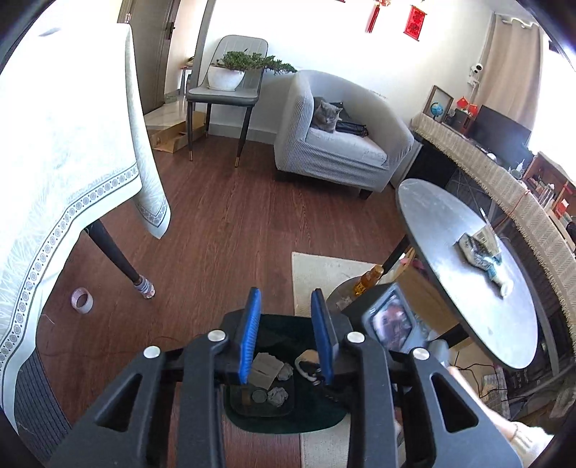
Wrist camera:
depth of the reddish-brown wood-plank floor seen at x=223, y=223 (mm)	931
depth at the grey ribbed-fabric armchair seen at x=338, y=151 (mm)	1058
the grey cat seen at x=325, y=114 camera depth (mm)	941
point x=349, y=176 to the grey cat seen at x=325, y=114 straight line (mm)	384
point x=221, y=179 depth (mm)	1159
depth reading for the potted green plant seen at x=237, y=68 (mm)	907
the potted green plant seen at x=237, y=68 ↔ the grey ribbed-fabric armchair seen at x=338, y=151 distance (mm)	721
